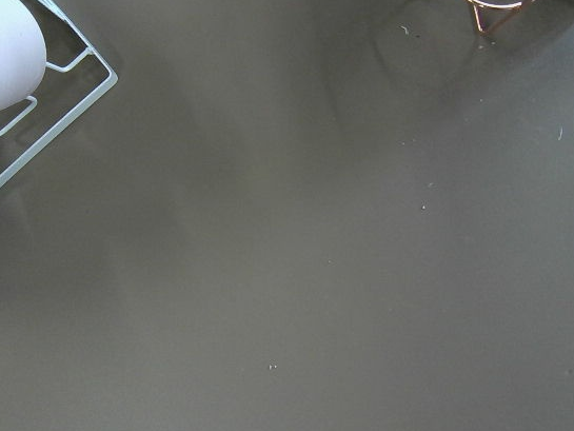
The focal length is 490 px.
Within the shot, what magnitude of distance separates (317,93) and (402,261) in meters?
0.149

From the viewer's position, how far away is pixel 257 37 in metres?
0.381

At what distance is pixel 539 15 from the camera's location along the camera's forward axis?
15.07 inches

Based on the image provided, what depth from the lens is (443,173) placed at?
15.24 inches

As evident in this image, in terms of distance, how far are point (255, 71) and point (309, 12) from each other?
6.1cm

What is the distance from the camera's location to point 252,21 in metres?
0.381

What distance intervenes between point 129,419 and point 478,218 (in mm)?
324

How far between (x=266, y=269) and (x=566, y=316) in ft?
0.801

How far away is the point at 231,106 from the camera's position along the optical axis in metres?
0.384

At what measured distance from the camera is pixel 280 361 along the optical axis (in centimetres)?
39.2

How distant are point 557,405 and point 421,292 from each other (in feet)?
0.483

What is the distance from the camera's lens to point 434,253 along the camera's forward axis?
0.390 m

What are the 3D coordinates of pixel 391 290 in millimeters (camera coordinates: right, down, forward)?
(83, 60, 390)

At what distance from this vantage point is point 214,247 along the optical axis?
0.388 metres

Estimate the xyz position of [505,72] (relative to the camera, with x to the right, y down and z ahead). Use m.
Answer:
(0.170, -0.112, 0.384)

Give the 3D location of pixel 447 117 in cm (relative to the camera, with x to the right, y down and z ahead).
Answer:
(12.5, -7.7, 38.5)

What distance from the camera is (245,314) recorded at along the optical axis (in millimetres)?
390

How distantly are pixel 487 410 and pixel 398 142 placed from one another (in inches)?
9.02
